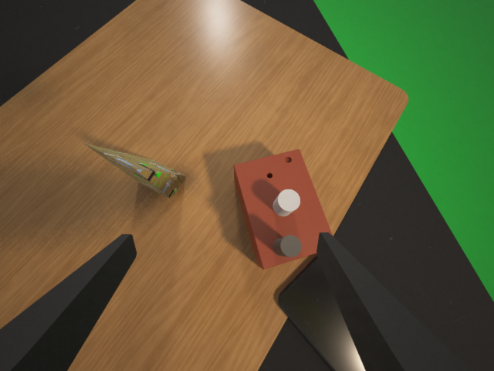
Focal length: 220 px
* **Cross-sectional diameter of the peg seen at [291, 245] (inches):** 0.6 in
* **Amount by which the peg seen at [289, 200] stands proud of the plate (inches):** 1.0 in
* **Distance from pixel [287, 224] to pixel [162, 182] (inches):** 5.1 in
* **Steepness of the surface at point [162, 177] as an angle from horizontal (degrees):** 90 deg
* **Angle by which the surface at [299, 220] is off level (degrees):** 0 deg
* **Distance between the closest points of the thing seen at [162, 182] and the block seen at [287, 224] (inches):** 2.3 in
